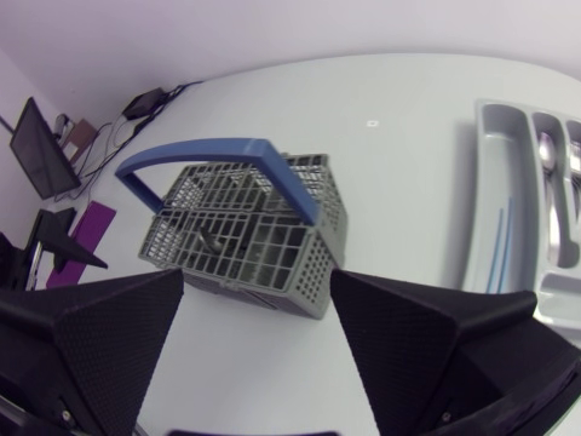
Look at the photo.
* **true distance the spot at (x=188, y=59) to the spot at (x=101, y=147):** 65.1 cm.
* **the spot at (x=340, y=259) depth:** 31.0 cm.
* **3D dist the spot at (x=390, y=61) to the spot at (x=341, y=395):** 62.5 cm.
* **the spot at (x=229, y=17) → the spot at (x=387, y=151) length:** 59.3 cm.
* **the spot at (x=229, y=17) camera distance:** 60.7 cm.
